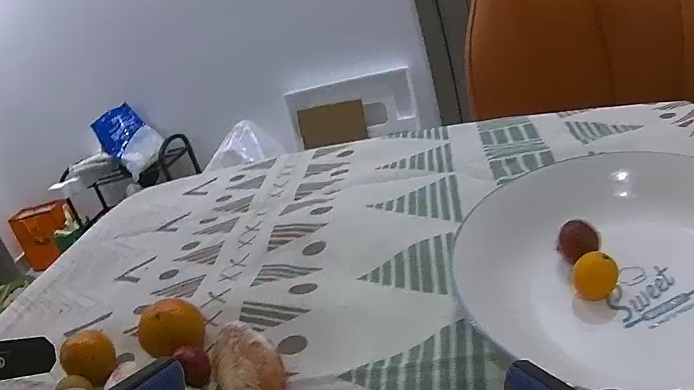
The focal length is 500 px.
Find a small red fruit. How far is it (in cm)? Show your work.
Location: (194, 361)
Edges: (185, 346), (205, 386)
Apparent size = √((205 - 185)² + (386 - 346)²) = 45 px
Physical size ≈ 2.5 cm
Depth = focal length × physical size / apparent size = 500 × 2.5 / 45 = 27.8 cm
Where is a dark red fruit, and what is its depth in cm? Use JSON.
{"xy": [579, 237], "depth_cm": 25.4}
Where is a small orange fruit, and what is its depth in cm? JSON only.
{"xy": [594, 273], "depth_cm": 22.7}
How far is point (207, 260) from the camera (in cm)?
39.0
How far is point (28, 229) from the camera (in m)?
2.243
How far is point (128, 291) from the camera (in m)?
0.380
